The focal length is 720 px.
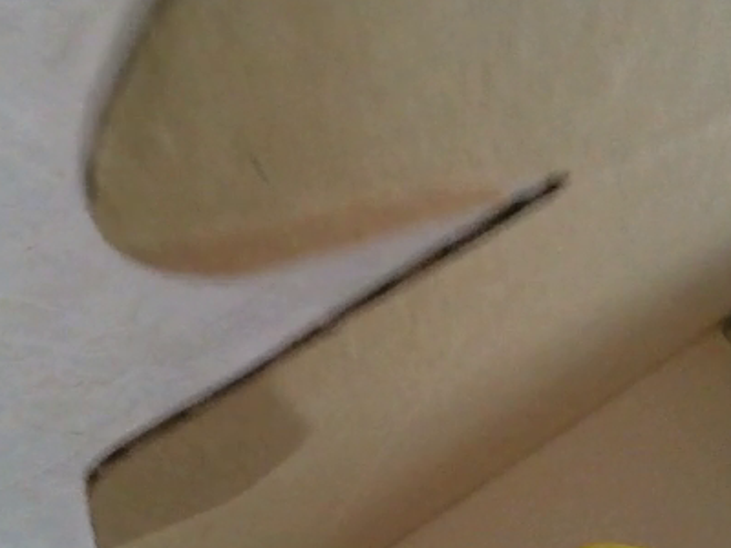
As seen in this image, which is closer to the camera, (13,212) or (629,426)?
(13,212)

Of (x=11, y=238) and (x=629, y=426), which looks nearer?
(x=11, y=238)

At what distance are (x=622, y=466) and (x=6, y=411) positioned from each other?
0.26 m

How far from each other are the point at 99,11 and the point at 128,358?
0.18m

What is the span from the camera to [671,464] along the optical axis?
1.133 ft

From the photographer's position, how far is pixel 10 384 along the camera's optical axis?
9.23 inches

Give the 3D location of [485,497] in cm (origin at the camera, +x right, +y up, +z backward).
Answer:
(4.8, -9.1, -29.5)

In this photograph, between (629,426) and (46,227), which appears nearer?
(46,227)

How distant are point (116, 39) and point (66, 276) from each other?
130 mm

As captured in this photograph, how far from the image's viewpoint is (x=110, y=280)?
0.885 feet

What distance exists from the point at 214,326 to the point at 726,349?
277 mm

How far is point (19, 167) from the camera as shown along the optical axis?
27.6 centimetres

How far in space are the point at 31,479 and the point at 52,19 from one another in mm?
212

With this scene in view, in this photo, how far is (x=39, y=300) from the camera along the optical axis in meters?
0.25

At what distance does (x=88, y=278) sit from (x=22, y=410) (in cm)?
5.8

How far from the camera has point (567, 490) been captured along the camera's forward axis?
31.5cm

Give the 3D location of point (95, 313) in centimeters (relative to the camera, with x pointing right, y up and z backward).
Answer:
(-10.2, -1.5, -26.1)

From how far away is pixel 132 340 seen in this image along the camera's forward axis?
0.860 feet

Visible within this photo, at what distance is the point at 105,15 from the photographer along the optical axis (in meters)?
0.33

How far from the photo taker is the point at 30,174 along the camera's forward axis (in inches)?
10.90

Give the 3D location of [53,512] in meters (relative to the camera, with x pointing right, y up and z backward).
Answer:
(-0.102, -0.078, -0.221)
